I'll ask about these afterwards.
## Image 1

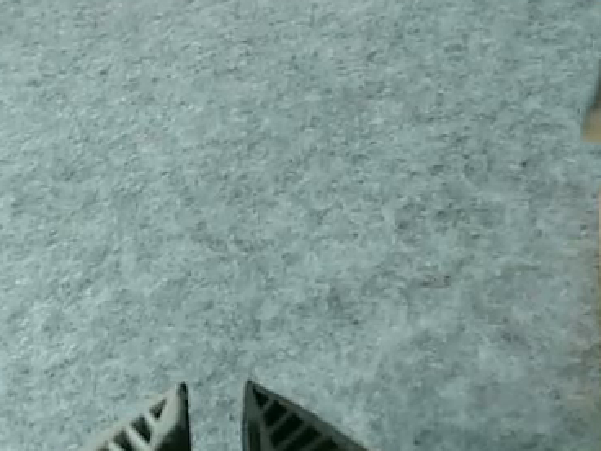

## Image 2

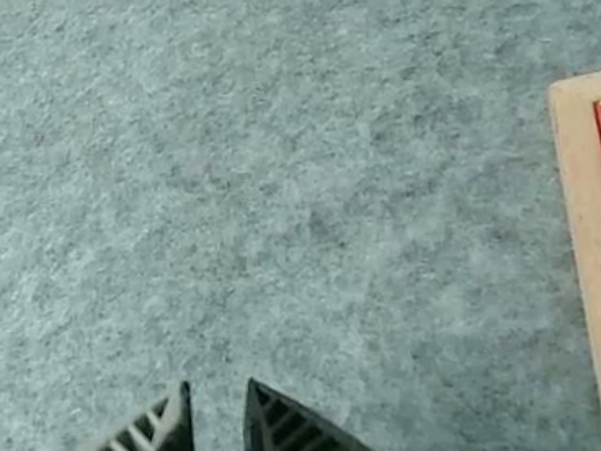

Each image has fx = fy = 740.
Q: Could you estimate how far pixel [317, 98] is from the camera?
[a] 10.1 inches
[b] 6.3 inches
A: a
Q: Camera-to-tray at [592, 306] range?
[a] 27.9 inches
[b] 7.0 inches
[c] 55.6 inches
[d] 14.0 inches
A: b
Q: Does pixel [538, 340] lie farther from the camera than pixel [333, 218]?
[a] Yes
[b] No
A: b
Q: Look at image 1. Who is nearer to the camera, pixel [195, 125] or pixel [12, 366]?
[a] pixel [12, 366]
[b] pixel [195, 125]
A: a
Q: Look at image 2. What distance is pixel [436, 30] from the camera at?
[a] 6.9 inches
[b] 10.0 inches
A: b
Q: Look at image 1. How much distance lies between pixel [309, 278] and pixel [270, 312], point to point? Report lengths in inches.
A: 0.7 inches
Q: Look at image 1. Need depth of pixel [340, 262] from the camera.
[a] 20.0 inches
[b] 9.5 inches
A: b
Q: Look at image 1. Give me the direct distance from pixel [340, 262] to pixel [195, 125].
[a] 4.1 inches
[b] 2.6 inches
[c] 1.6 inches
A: a
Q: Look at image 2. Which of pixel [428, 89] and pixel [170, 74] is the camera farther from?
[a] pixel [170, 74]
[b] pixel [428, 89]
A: a
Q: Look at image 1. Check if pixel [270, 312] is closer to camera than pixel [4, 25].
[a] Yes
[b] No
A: a
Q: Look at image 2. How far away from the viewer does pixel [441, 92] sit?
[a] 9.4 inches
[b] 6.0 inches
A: a
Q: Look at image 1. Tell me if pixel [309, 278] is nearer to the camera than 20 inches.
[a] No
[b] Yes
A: b
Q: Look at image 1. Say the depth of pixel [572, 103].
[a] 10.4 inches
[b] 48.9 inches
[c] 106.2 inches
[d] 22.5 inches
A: a
